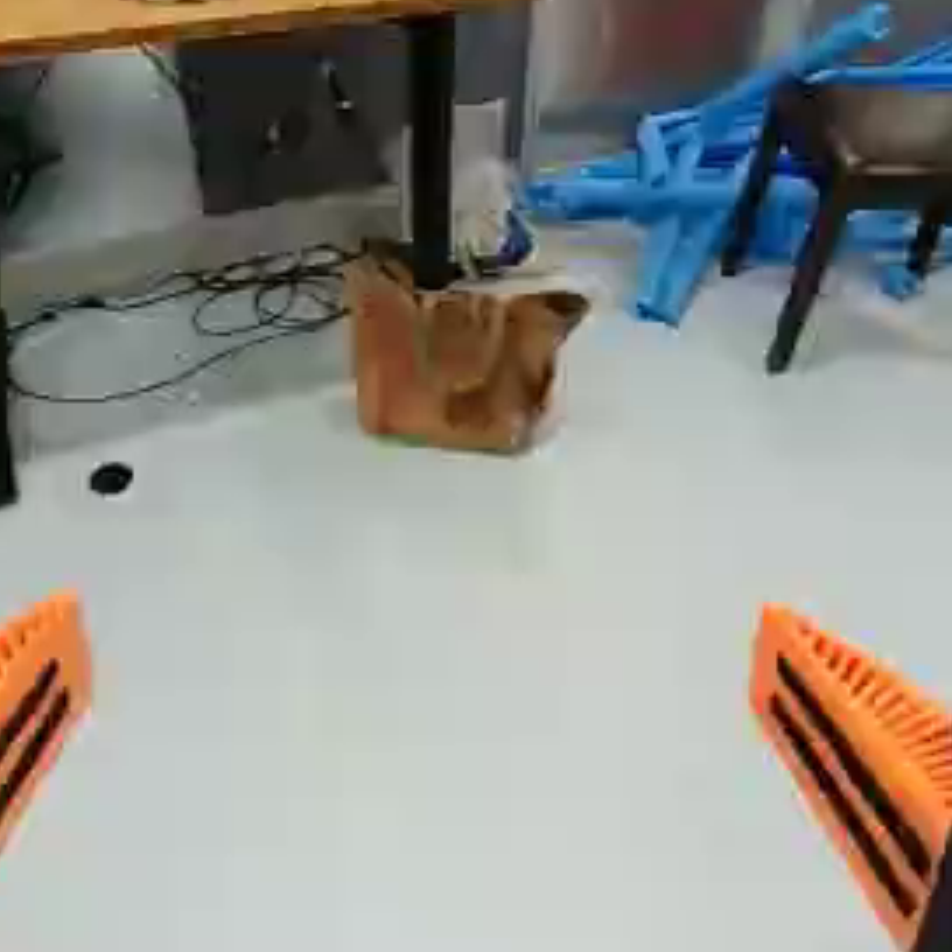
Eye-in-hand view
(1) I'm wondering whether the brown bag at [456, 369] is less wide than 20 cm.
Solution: no
